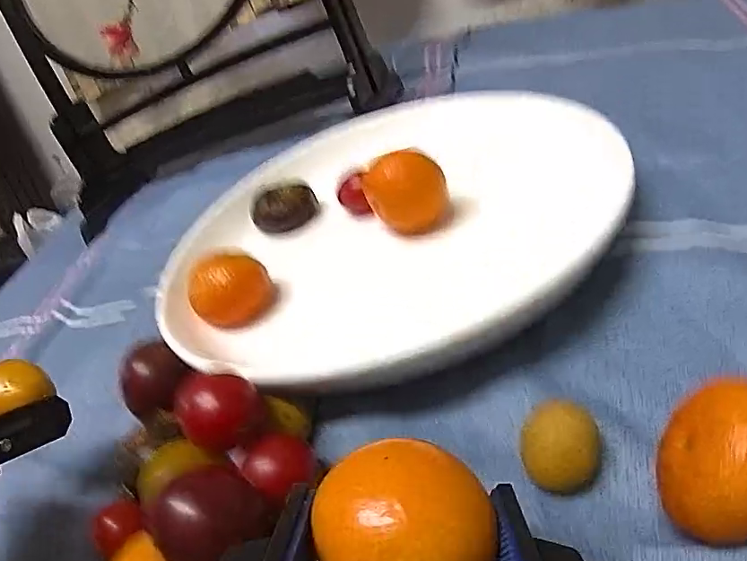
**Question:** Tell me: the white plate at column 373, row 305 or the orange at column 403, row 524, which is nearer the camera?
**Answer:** orange

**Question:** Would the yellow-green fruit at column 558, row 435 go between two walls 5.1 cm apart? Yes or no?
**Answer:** yes

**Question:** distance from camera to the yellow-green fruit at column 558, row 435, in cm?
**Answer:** 15.7

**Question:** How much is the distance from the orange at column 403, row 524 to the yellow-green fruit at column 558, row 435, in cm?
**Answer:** 7.6

